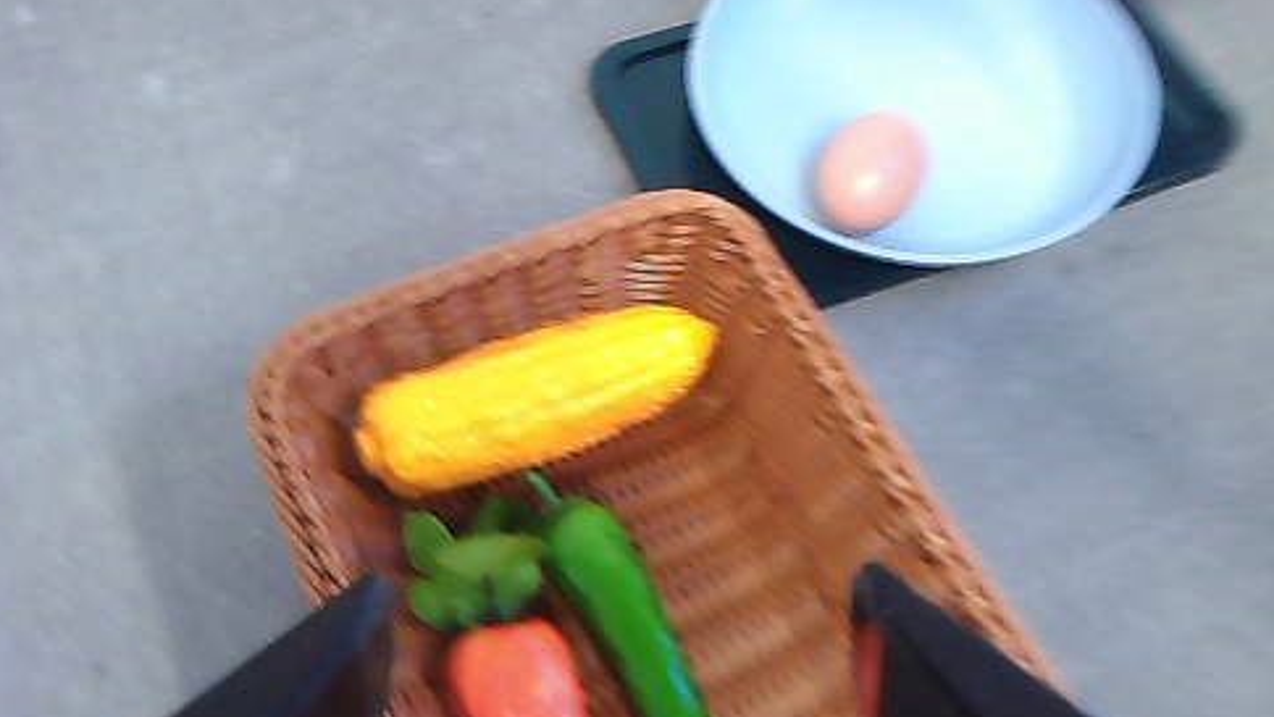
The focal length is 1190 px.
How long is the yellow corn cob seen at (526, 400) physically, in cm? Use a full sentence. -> The longest visible dimension of the yellow corn cob seen at (526, 400) is 13.5 cm.
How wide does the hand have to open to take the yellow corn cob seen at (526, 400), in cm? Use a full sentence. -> The estimated width of the yellow corn cob seen at (526, 400) is 4.7 cm.
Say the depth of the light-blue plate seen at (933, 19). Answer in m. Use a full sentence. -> The light-blue plate seen at (933, 19) is at a depth of 0.590 m.
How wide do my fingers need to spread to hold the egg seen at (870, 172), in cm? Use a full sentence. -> In reality, the egg seen at (870, 172) is 5.9 cm wide.
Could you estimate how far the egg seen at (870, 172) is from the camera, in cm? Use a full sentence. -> The egg seen at (870, 172) sits 51.0 cm from the camera.
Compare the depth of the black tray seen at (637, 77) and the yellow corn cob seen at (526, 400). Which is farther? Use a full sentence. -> Between the black tray seen at (637, 77) and the yellow corn cob seen at (526, 400), the object deeper in the scene is the black tray.
